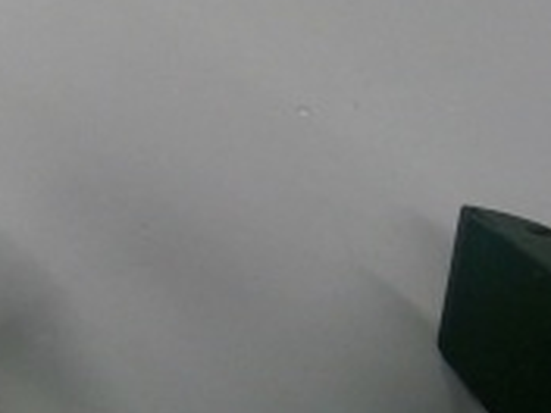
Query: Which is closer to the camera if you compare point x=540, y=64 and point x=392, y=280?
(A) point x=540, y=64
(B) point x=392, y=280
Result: (B)
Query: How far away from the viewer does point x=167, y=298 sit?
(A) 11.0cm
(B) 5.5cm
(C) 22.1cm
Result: (A)
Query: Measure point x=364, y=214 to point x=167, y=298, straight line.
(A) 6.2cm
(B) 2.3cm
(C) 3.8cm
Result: (C)
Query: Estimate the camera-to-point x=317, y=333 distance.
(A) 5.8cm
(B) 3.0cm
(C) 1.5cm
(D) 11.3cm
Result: (D)
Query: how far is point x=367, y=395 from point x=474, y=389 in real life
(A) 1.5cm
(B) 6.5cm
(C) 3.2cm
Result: (A)
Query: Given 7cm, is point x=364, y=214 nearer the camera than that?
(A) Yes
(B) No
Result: (B)
